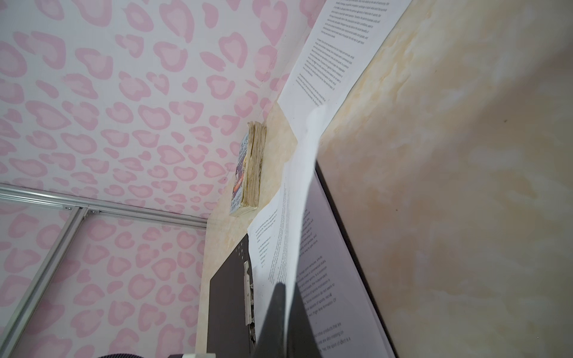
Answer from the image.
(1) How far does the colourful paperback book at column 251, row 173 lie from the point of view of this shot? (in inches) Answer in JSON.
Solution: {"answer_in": 17.3}
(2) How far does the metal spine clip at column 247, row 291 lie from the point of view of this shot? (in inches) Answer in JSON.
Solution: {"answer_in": 13.5}
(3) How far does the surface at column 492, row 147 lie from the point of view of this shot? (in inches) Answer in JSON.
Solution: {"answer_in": 5.3}
